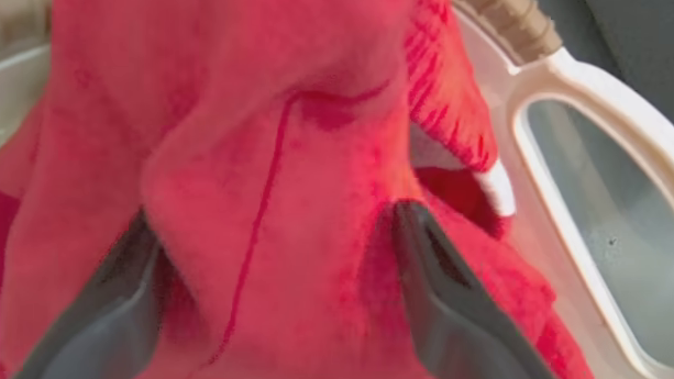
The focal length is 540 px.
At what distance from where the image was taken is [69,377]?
0.066m

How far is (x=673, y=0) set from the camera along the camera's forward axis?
304 millimetres

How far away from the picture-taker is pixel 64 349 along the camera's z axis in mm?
68

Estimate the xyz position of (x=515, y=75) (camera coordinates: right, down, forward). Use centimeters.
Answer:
(4.6, -3.0, 14.4)

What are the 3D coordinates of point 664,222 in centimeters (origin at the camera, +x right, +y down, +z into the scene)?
(25.6, 2.6, 44.8)

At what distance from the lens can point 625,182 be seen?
42.4 cm

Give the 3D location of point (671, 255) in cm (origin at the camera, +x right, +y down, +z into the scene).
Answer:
(26.2, 5.2, 45.0)

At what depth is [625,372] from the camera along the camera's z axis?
0.582ft

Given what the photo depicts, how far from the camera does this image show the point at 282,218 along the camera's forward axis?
90 millimetres

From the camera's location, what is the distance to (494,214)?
143 mm

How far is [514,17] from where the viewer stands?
5.26 inches

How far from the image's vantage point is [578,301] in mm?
174

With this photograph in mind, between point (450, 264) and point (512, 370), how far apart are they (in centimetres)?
2.2

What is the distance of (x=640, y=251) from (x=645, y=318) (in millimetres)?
51
